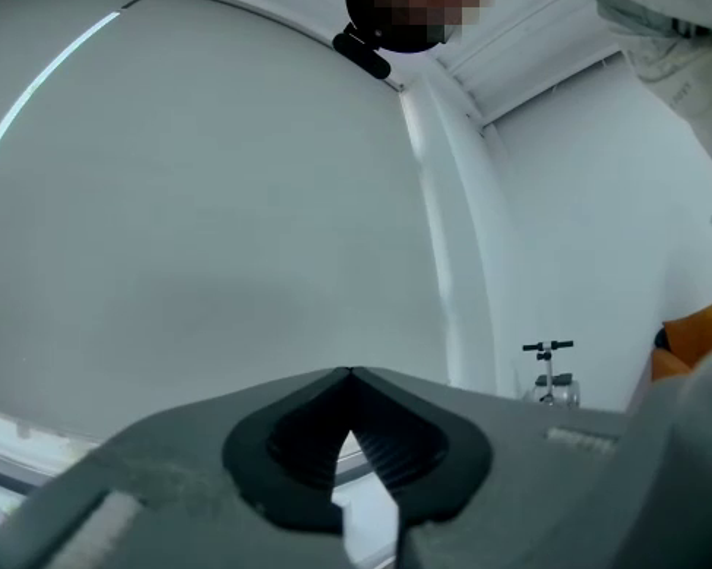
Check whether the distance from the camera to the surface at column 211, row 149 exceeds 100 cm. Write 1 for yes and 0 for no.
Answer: 0
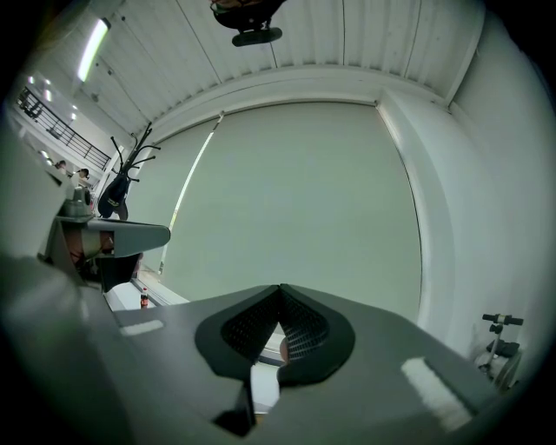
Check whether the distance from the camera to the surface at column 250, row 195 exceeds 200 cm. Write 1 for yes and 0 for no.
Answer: 0
